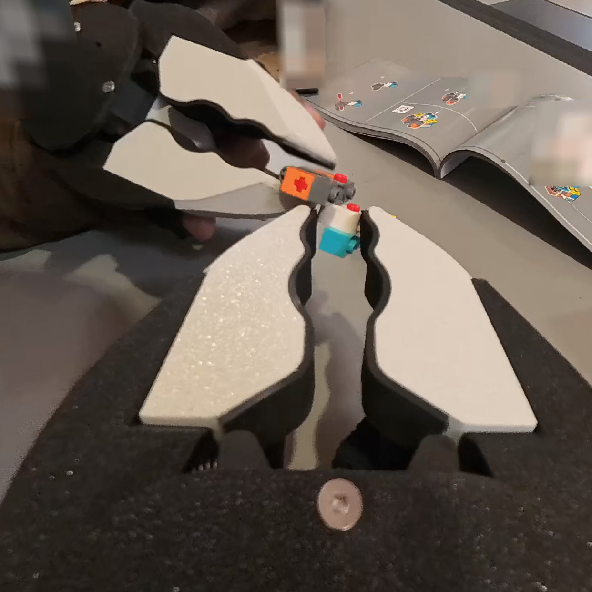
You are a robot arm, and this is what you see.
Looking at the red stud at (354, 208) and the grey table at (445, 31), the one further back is the grey table.
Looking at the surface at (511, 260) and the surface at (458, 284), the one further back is the surface at (511, 260).
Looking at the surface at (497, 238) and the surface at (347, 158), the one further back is the surface at (347, 158).
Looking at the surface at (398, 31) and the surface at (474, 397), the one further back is the surface at (398, 31).
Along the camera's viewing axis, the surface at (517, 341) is 0.08m out.
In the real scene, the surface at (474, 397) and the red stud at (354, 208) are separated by 0.08m, point to point.
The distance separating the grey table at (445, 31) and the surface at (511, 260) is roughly 0.38m.
